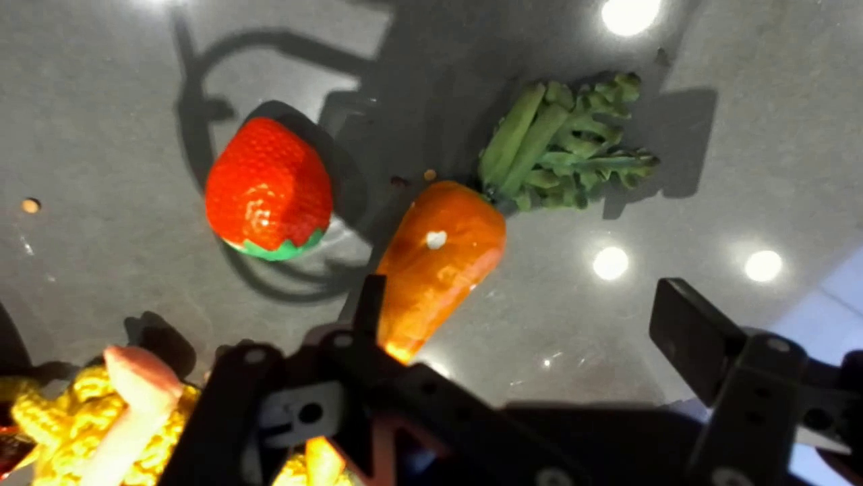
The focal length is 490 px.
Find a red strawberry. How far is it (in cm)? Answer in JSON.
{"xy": [270, 182], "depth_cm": 16.7}
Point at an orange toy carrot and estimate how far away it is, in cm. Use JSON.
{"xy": [445, 250], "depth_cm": 17.9}
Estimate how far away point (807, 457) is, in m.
0.298
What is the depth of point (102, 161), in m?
0.200
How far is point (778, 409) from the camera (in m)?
0.087
